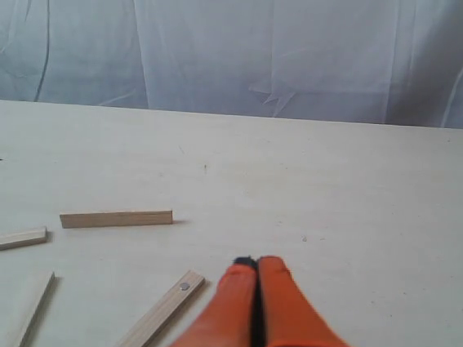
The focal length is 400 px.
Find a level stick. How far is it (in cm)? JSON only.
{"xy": [117, 217], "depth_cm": 41.9}
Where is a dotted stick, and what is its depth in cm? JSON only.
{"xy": [149, 326], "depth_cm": 31.7}
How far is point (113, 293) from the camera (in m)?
0.346
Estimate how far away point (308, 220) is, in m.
0.446
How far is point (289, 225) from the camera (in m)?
0.435
